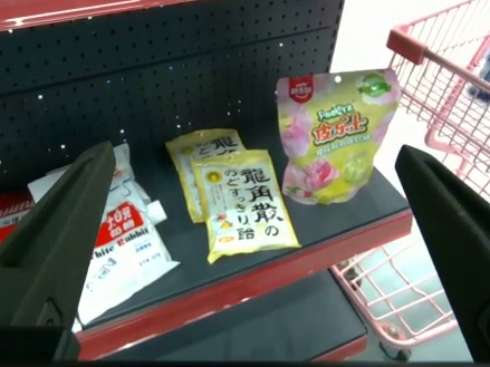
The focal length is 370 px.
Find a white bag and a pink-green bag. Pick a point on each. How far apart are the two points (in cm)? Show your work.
White bag: pixel (115, 249), depth ≈ 49.1 cm
Pink-green bag: pixel (337, 133), depth ≈ 51.7 cm
Offset in the image plane ≈ 34.3 cm
Depth offset = 51.7 − 49.1 = 2.6 cm
Straight-line distance = √(offset in the image plane² + depth offset²) = √(34.3² + 2.6²) = 34.4 cm
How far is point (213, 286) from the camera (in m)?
0.496
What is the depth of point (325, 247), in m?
0.543
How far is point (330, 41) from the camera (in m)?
0.671
